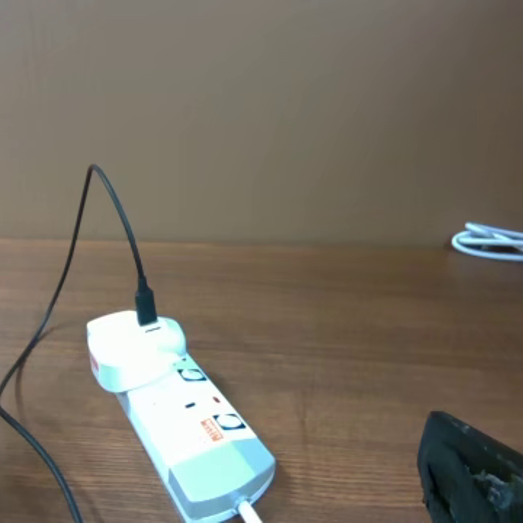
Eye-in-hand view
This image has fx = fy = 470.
* **the white adapter @ <132, 346> lateral position vs fingertips:** 0.044 m to the left
* **the white adapter @ <132, 346> forward separation from the fingertips along the approach axis:** 0.208 m
